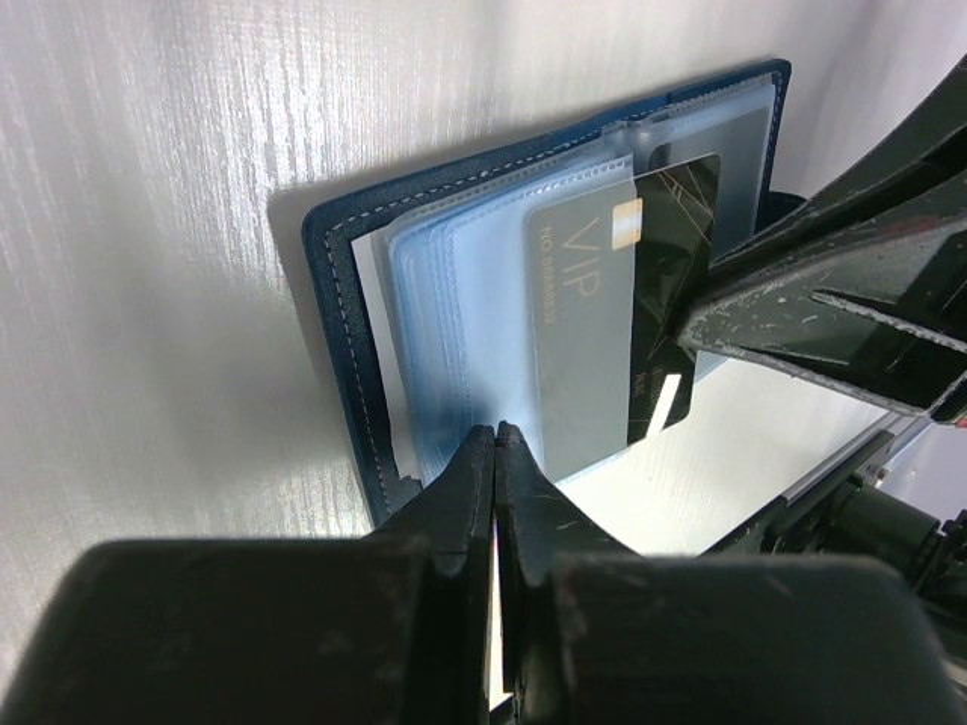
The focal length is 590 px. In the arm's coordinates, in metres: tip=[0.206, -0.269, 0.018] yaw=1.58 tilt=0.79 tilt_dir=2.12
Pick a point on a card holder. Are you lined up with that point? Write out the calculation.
Card holder: at (420, 240)
Spot straight below the gripper: (473, 424)
Gap right in the picture ≈ -0.019 m
Gap up in the picture ≈ 0.056 m
Picture right, in the arm's axes = (cos(yaw), sin(yaw)) = (cos(1.58), sin(1.58)) = (-0.009, 1.000)
Picture up, in the arm's axes = (-sin(yaw), cos(yaw)) = (-1.000, -0.009)
Move = gap right × picture right + gap up × picture up = -0.019 × (-0.009, 1.000) + 0.056 × (-1.000, -0.009) = (-0.056, -0.020) m
Goal = tip + move = (0.206, -0.269) + (-0.056, -0.020) = (0.150, -0.289) m
Length of the move = √((-0.056)² + (-0.020)²) = 0.059 m
Lined up (within 0.02 m)? 0.059 ≥ 0.02, so no
